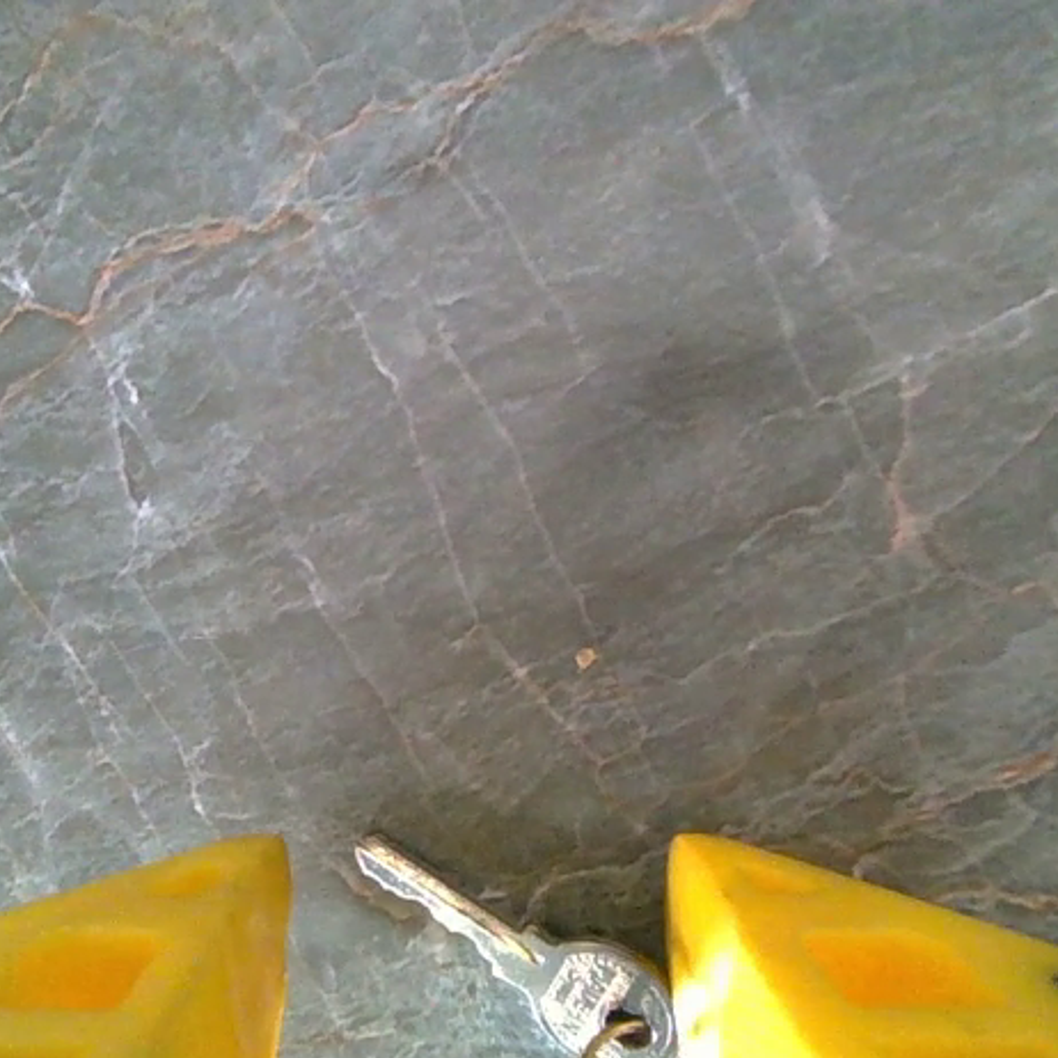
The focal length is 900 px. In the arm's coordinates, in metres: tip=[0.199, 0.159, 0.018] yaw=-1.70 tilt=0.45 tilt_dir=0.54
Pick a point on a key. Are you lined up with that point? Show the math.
Key: at (509, 937)
Where the gripper would land: (494, 856)
Offset right in the picture ≈ 0.001 m
Offset up in the picture ≈ -0.009 m
Picture right, in the arm's axes = (cos(yaw), sin(yaw)) = (cos(-1.70), sin(-1.70)) = (-0.129, -0.992)
Picture up, in the arm's axes = (-sin(yaw), cos(yaw)) = (0.992, -0.129)
Move = offset right · picture right + offset up · picture up = 0.001 · (-0.129, -0.992) + (-0.009) · (0.992, -0.129) = (-0.009, 0.000) m
New position = tip + move = (0.199, 0.159) + (-0.009, 0.000) = (0.190, 0.159) m
Length of the move = √((-0.009)² + 0.000²) = 0.009 m
Lined up (within 0.02 m)? 0.009 < 0.02, so yes
